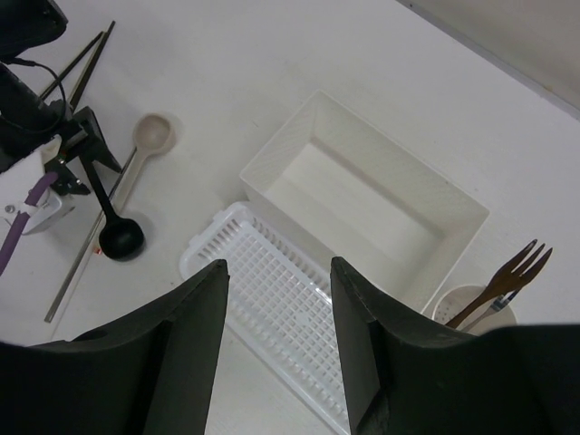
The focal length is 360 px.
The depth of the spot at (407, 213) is 16 in.
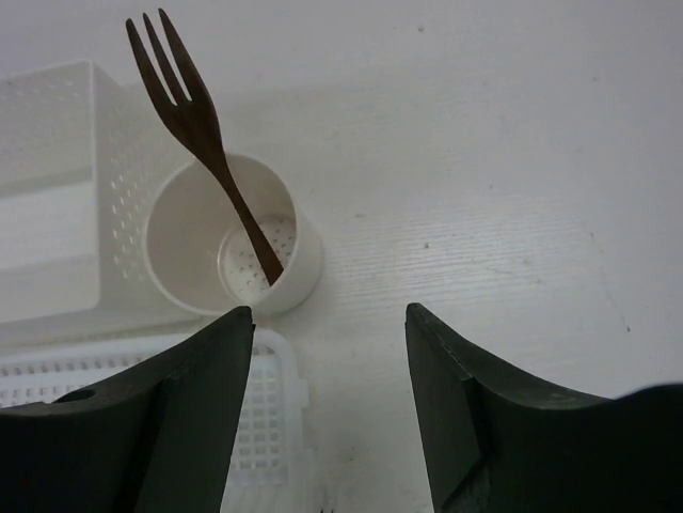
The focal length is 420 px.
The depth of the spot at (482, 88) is 11 in.
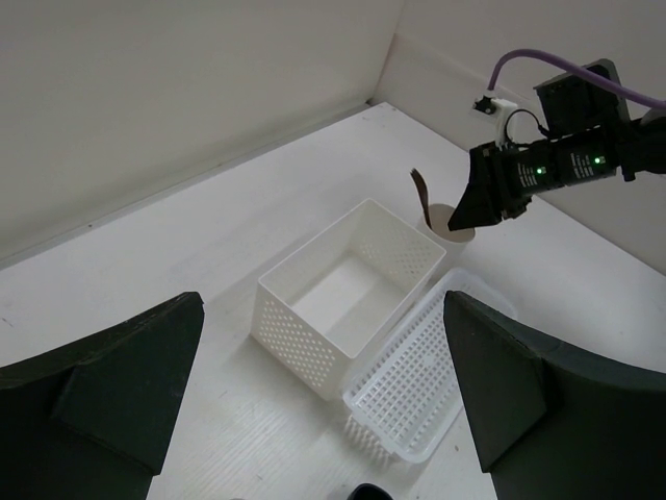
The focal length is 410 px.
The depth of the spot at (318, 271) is 21 in.
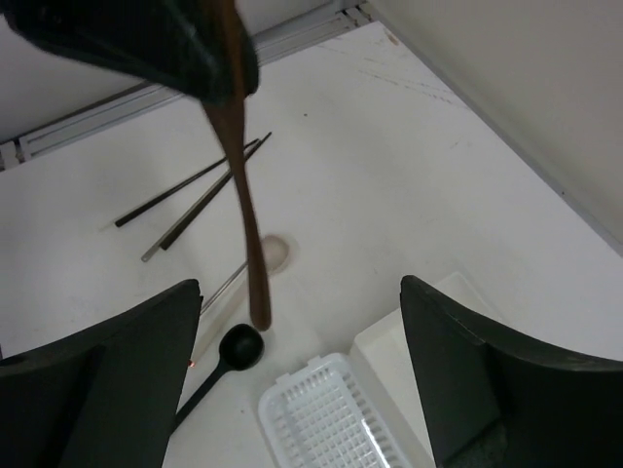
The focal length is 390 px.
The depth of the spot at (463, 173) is 21 in.
